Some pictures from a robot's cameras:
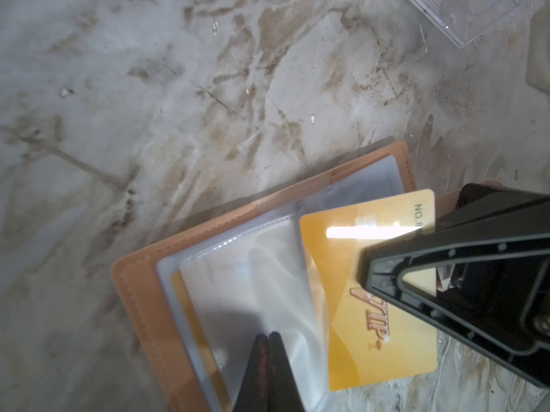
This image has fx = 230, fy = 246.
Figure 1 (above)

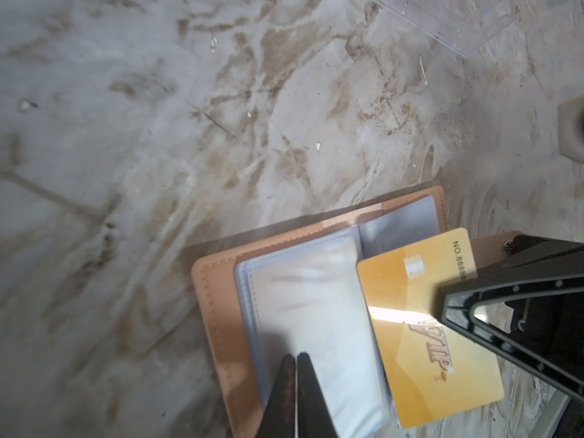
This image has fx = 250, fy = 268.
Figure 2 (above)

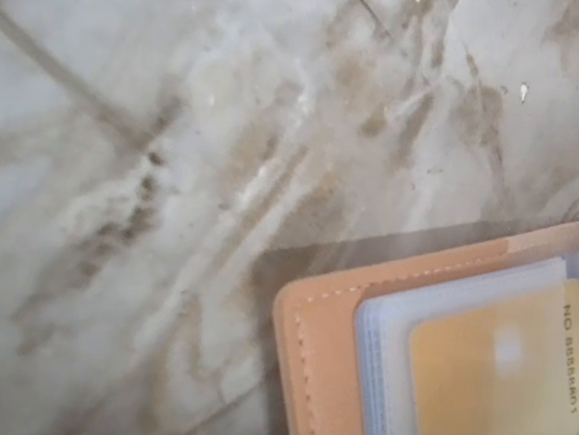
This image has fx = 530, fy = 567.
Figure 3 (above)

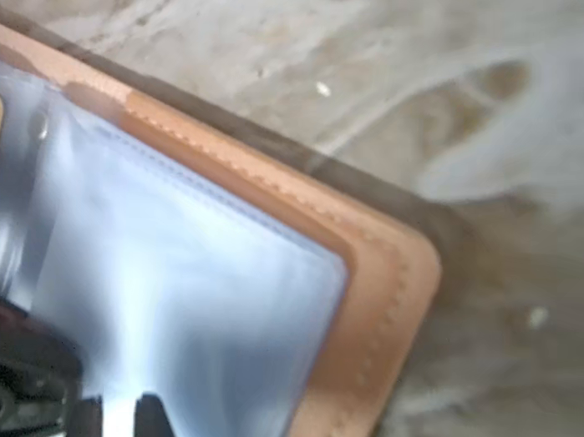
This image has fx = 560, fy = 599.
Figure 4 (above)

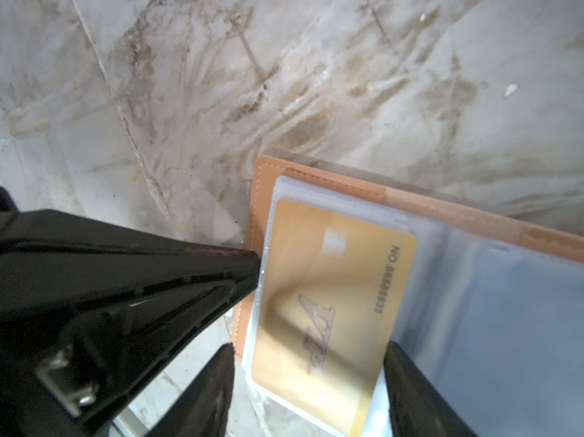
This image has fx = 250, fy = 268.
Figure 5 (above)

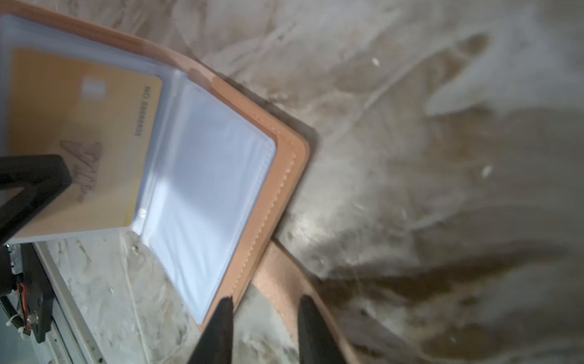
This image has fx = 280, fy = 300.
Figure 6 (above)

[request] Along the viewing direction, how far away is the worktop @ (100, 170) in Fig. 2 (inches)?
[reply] 3.2 in.
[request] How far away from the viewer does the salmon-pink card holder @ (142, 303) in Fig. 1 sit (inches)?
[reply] 3.3 in.
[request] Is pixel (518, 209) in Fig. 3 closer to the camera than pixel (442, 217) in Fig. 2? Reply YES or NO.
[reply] YES.
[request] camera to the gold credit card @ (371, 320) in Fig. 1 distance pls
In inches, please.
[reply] 4.1 in.
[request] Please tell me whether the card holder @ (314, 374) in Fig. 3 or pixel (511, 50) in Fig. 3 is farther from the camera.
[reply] Pixel (511, 50) in Fig. 3.
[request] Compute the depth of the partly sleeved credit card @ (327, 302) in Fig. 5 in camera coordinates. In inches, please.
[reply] 3.7 in.
